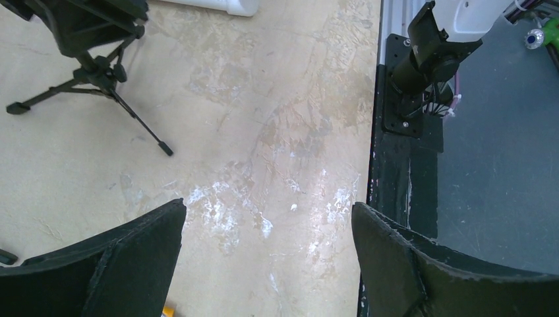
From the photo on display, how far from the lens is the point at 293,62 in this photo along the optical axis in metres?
0.47

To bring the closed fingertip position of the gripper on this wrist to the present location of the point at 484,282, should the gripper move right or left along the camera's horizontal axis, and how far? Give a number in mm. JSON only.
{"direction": "right", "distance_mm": 45}

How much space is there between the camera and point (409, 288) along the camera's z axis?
81mm

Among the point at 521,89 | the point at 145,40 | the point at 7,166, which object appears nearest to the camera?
the point at 7,166

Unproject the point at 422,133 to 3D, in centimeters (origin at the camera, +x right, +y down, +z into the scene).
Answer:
(23.1, -4.5, 47.1)

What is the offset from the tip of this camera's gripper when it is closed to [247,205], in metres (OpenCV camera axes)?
(-0.041, 0.035, 0.236)

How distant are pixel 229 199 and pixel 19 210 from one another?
0.792ft

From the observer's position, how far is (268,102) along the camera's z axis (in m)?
0.44

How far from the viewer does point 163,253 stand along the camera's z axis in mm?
117

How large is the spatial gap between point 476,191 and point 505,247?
94 millimetres

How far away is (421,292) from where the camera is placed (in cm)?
7.4

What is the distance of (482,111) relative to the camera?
0.52 m

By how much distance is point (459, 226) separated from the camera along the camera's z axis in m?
0.44

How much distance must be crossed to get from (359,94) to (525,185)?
0.33 metres

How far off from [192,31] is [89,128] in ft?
0.69

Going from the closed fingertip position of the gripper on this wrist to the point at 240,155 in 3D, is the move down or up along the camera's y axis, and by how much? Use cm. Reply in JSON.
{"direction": "up", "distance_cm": 3.2}

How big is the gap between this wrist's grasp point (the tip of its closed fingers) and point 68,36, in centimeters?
23.7

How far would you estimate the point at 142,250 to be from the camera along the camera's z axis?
9.9 cm

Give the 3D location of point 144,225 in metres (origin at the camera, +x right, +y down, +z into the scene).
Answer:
(-0.051, 0.024, 0.104)

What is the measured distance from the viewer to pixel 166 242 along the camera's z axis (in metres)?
0.12

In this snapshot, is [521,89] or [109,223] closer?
[109,223]

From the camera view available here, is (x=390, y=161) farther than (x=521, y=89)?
No

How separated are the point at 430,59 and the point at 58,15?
407mm

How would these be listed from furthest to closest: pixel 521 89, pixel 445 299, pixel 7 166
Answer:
pixel 521 89 > pixel 7 166 > pixel 445 299

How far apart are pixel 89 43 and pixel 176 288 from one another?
0.28m

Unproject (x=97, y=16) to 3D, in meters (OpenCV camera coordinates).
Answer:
(-0.156, -0.121, 0.235)

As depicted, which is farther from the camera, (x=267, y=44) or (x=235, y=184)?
(x=267, y=44)
